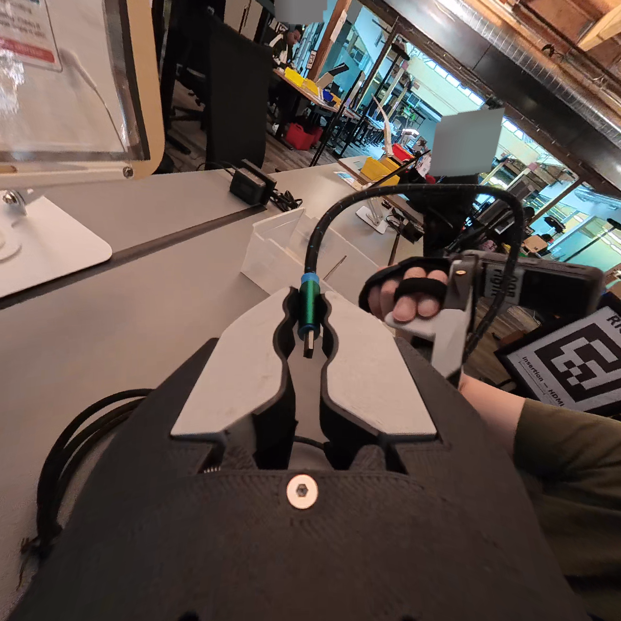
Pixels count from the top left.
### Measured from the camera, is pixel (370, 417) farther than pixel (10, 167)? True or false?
False.

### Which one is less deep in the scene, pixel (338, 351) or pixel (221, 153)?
Pixel (338, 351).

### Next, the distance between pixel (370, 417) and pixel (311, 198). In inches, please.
~43.1 inches.

